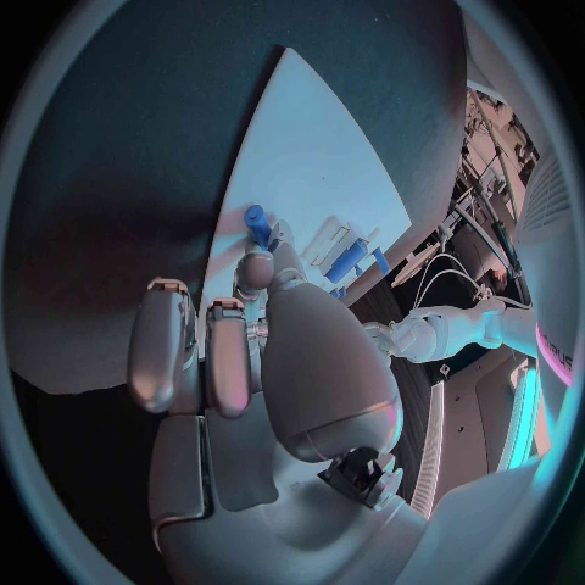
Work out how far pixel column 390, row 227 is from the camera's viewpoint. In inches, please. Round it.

Its depth is about 10 in.

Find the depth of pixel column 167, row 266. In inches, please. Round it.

The camera is 4 in from pixel column 167, row 266.

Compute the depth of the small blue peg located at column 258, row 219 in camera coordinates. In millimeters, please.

Around 105 mm.

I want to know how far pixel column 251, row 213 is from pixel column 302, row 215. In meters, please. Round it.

That's roughly 0.05 m.

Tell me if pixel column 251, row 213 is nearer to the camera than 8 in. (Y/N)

Y

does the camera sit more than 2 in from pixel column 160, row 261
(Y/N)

Y

